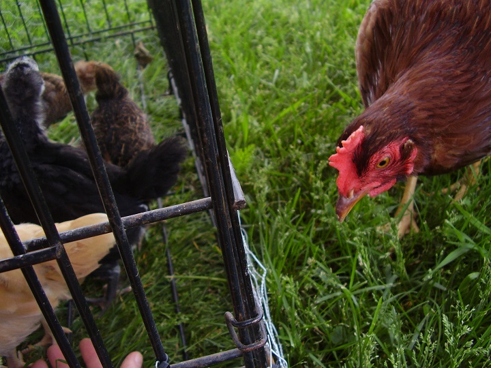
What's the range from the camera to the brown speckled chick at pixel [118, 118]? 81.8 cm.
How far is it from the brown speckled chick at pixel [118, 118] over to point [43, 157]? 15.4 cm.
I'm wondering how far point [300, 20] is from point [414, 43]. 44.0 cm.
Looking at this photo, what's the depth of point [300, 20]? 103.5 cm.
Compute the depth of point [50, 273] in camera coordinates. 58.1 cm.
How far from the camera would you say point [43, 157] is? 68.5 cm.
